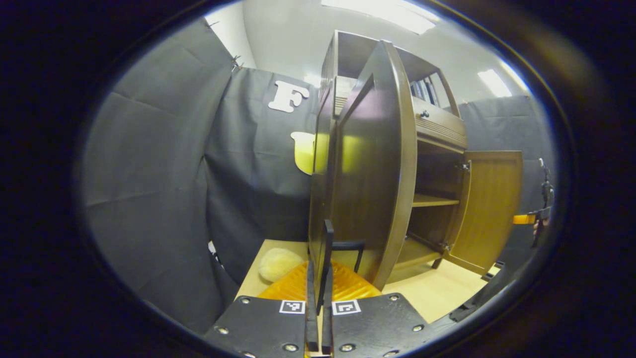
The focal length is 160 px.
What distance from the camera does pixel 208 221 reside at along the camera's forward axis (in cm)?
72.6

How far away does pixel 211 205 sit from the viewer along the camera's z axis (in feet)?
2.395

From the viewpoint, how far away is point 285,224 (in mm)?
845

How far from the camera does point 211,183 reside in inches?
28.37

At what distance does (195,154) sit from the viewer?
577mm

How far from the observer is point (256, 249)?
819mm
